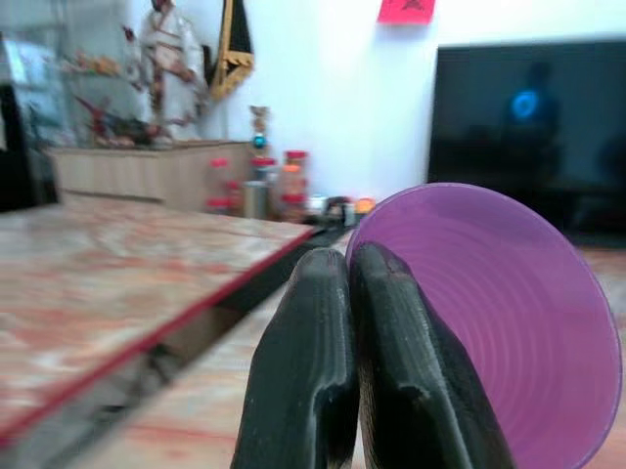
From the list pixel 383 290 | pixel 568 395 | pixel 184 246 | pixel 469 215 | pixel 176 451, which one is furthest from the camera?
pixel 184 246

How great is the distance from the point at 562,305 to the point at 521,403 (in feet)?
0.101

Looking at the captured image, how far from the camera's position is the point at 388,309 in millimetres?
68

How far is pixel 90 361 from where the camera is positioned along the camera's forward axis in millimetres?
433

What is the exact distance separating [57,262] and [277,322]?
0.873 meters

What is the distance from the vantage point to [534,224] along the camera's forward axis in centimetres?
11.9

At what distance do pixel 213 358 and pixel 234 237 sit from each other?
19.21 inches

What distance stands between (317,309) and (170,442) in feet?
1.074

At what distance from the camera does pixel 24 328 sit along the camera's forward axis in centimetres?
49.1

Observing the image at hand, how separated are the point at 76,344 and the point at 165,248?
38.2cm

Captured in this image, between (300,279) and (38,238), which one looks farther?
(38,238)

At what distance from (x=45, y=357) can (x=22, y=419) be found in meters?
0.089

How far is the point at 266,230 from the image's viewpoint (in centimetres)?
98.8

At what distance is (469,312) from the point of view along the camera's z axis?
131mm

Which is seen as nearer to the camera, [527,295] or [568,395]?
[568,395]

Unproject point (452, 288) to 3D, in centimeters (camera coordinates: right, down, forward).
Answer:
(4.6, 1.9, 13.3)

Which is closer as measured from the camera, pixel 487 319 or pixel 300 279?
pixel 300 279

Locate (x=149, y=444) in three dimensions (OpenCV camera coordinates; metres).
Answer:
(-0.136, 0.173, 0.322)

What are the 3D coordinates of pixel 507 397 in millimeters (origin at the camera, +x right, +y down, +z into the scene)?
(56, 48, 115)

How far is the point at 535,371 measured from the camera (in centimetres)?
11.5

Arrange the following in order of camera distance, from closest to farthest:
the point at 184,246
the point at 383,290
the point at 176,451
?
the point at 383,290 → the point at 176,451 → the point at 184,246

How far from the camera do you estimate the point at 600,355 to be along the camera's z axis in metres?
0.102

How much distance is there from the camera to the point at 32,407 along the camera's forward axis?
366 millimetres
